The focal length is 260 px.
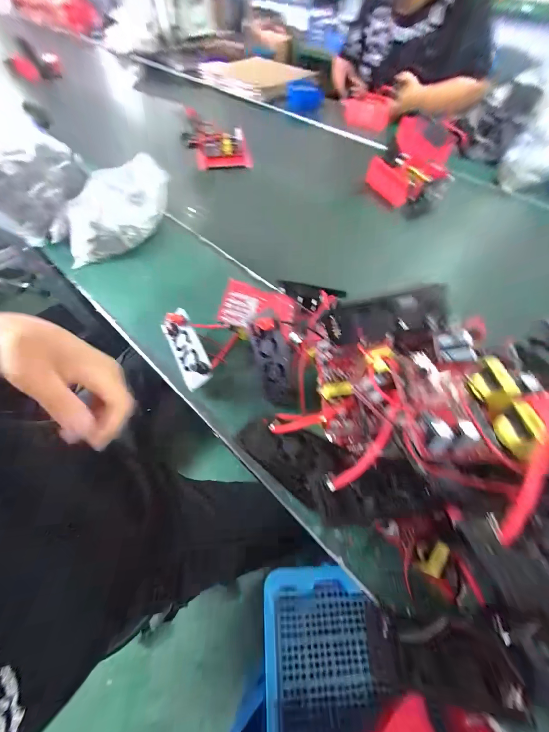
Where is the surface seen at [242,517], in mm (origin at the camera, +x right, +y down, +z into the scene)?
(-62, 289, 496)

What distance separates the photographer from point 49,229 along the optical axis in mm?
570

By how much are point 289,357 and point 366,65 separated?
3.900 ft

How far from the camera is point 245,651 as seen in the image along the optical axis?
782 millimetres

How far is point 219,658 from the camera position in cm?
77.7

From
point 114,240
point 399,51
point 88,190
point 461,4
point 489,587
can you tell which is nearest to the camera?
point 489,587

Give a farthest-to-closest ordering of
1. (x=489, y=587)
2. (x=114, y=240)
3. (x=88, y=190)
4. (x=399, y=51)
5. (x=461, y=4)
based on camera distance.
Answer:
(x=399, y=51) > (x=461, y=4) > (x=88, y=190) > (x=114, y=240) > (x=489, y=587)

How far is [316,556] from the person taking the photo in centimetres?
45.1

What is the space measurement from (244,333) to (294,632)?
680 mm

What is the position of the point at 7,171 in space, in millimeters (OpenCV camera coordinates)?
(-519, -378, 503)

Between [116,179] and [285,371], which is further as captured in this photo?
[116,179]

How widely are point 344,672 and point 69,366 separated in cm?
81.2

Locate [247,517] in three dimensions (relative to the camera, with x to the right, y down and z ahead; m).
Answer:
(-0.052, 0.291, 0.498)

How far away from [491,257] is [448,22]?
0.685 meters

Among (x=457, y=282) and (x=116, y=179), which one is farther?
(x=457, y=282)

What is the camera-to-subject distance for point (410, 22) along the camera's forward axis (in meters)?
0.732

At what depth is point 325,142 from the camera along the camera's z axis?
3.460 ft

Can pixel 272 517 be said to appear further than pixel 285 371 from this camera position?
Yes

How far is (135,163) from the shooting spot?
551 mm

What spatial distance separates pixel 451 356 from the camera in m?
0.272

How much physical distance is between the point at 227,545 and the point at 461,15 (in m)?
1.496

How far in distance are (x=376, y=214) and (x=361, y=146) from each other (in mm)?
465

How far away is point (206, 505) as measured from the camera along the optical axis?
19.40 inches
